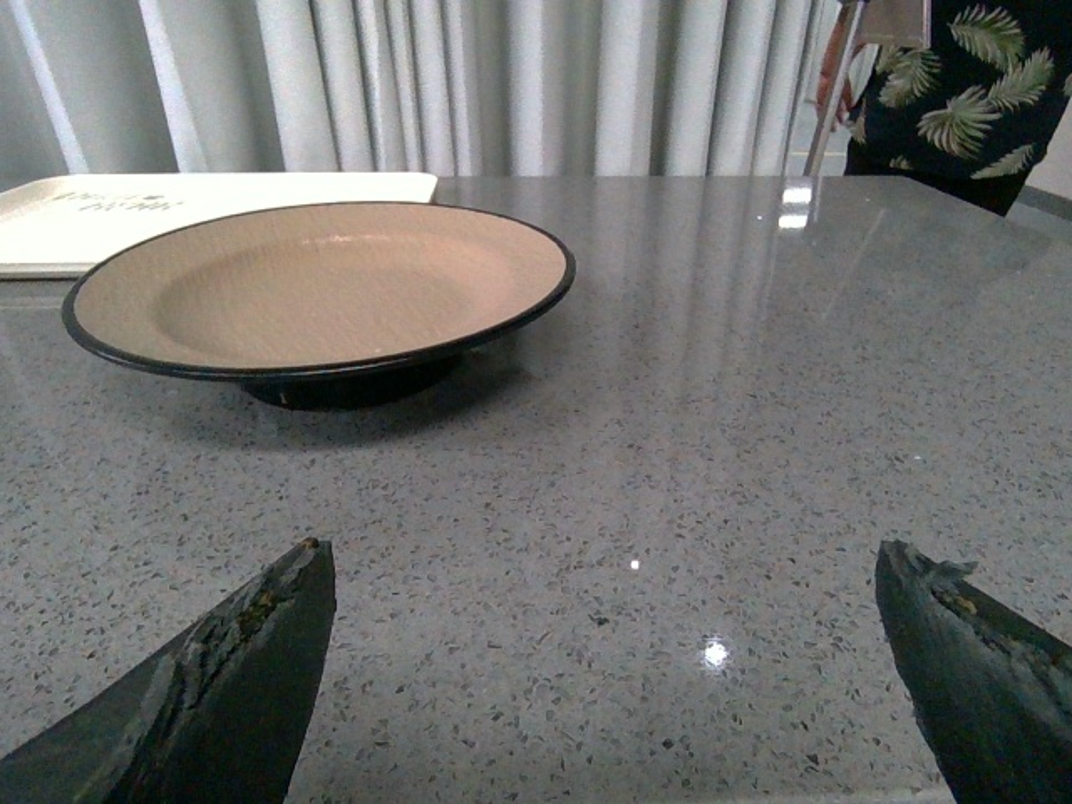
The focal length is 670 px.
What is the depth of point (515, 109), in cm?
70.1
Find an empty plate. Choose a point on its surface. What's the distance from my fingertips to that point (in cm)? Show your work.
Where the fingertips would meet: at (589, 560), depth ≈ 10.0 cm
Empty plate: at (320, 293), depth ≈ 36.5 cm
Ahead = object depth - fingertip depth = 36.5 - 10.0 = 26.5 cm
Right of the fingertips ≈ -12.6 cm
Down from the fingertips ≈ -8.6 cm
Total distance = sqrt(ahead^2 + right^2 + down^2) = sqrt(26.5^2 + (-12.6)^2 + (-8.6)^2) = 30.6 cm
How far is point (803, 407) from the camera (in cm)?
29.9
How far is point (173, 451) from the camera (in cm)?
26.6
